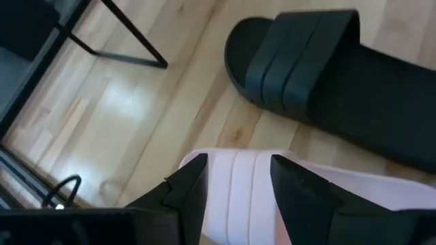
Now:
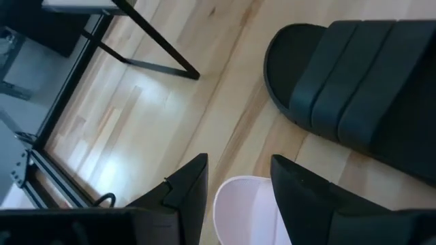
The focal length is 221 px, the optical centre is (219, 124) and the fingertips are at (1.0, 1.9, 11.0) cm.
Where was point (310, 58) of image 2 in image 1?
[262, 45]
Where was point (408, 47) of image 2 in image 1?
[333, 30]
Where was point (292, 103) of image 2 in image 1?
[247, 81]
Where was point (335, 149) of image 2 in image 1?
[286, 123]
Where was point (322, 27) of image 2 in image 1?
[270, 20]
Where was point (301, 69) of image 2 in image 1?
[255, 55]
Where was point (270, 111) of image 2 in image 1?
[231, 94]
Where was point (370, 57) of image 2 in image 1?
[306, 40]
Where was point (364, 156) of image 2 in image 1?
[309, 126]
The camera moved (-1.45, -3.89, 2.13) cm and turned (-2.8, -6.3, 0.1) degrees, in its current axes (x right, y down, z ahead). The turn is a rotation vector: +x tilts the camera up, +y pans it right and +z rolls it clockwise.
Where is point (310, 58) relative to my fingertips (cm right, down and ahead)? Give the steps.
Match in image 1: (262, 45)
Lens distortion: small
With the camera's turn undone = (262, 45) rotated by (2.8, 6.3, -0.1) degrees = (289, 30)
Disparity in y = 30 - 58 = -28 px
Pixels from centre = 30 - 124 = -94 px
Depth = (focal length · move down - pixels from centre · move ahead) / disparity = (221 · (-3.89) - (-94) · 2.13) / (-28) = (-859.69 - (-200.22)) / (-28) = -659.47 / (-28) = 23.6 cm
Right of the camera = (x - centre x) · depth / focal length = (310 - 219) · 23.6 / 221 = 9.7 cm
Down from the camera = (y - centre y) · depth / focal length = (58 - 124) · 23.6 / 221 = -7.0 cm
From the fingertips = (right, down, depth) - fingertips = (9.7, -7.0, 23.6) - (1.0, 1.9, 11.0) = (8.7, -8.9, 12.6) cm
Between the fingers? no
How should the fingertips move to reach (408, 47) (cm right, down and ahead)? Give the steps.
Match in image 1: (333, 30)
Lens distortion: small
With the camera's turn undone = (333, 30) rotated by (2.8, 6.3, -0.1) degrees = (369, 10)
Disparity in x = 369 - 408 = -39 px
Pixels from centre = 369 - 219 = 150 px
Depth = (focal length · move right - pixels from centre · move ahead) / disparity = (221 · (-1.45) - 150 · 2.13) / (-39) = (-320.45 - 319.5) / (-39) = -639.95 / (-39) = 16.4 cm
Right of the camera ≈ 14.2 cm
Down from the camera ≈ -5.8 cm
From the fingertips = (right, down, depth) - fingertips = (14.2, -5.8, 16.4) - (1.0, 1.9, 11.0) = (13.2, -7.7, 5.4) cm
Between the fingers? no
